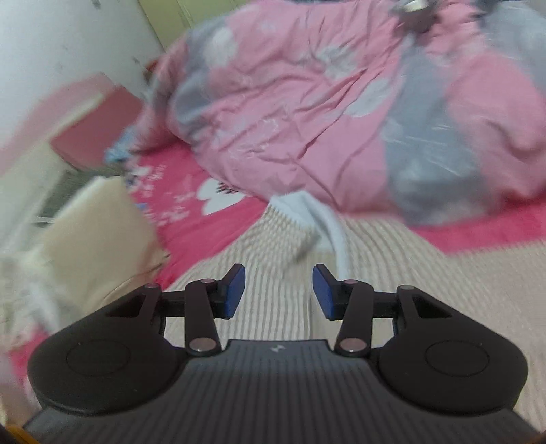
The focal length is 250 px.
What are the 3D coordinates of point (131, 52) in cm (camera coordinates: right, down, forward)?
(-107.4, -119.2, 135.6)

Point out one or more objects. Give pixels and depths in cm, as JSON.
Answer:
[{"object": "sheet", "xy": [218, 198], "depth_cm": 43.2}]

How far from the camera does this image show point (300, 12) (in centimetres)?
41.9

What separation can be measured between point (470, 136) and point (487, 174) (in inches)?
2.07

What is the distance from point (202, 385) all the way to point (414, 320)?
0.061 m

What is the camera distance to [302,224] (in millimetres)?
304

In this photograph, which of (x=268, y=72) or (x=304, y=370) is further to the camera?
(x=268, y=72)

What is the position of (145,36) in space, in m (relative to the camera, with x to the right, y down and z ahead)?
(-1.054, -1.422, 1.452)

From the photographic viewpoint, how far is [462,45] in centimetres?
23.2

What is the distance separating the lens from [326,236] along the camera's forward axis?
0.954ft

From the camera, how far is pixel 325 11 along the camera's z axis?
40.1 centimetres

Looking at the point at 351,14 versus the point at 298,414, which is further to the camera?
the point at 351,14

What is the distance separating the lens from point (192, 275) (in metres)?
0.324

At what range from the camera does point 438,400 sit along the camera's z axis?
0.034m

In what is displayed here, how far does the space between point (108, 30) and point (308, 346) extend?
2090mm

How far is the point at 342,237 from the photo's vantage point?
0.891 feet

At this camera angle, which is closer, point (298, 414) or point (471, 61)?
point (298, 414)

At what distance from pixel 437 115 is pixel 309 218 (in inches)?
8.42
